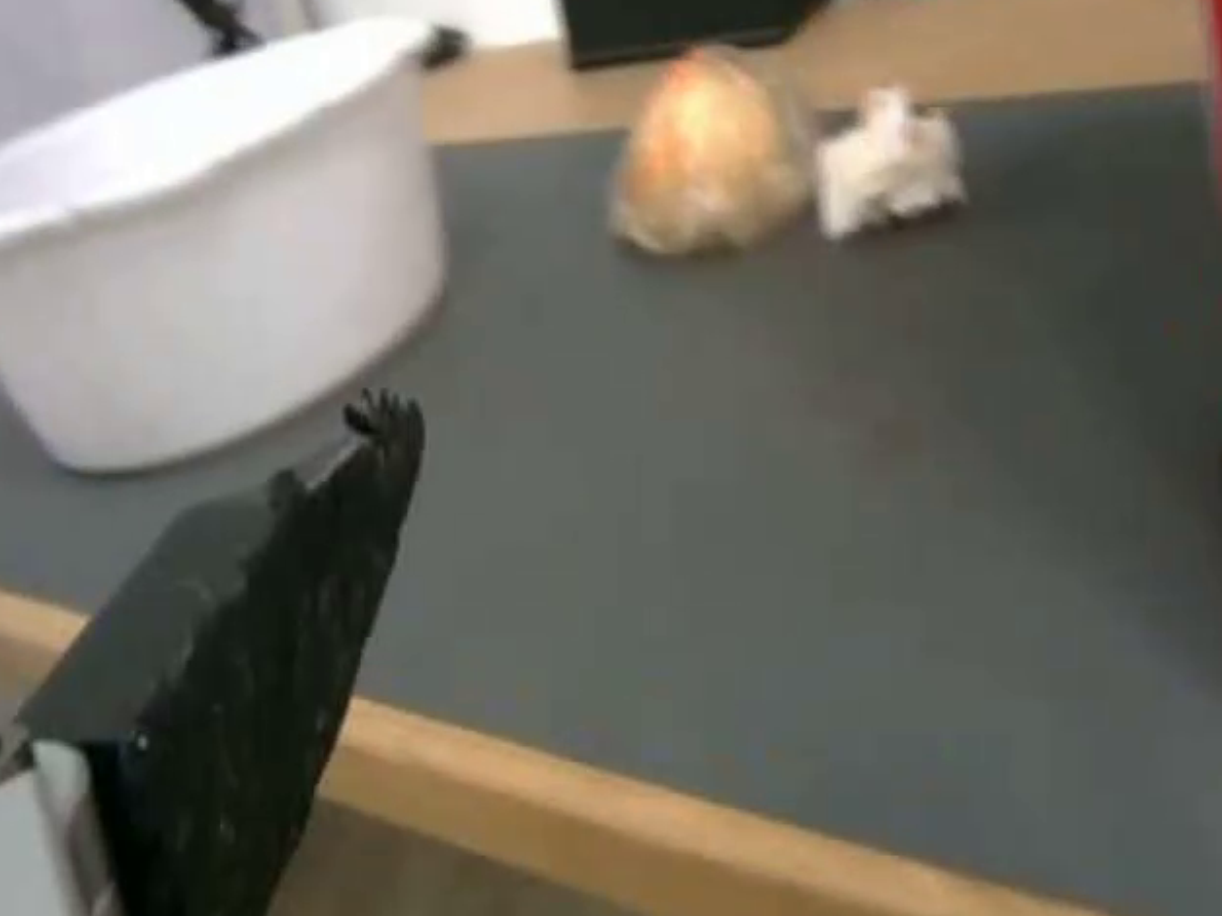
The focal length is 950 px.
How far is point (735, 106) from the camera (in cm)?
42.6
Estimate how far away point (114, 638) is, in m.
0.08
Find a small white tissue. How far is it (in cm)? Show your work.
Position in the image: (887, 168)
Opposite edges: (820, 176), (956, 134)
Span in the image = √((956 − 820)² + (176 − 134)²) = 142 px
Actual span ≈ 6.0 cm
Distance = focal length × actual span / span in the image = 950 × 6.0 / 142 = 40.1 cm
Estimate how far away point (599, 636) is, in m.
0.27
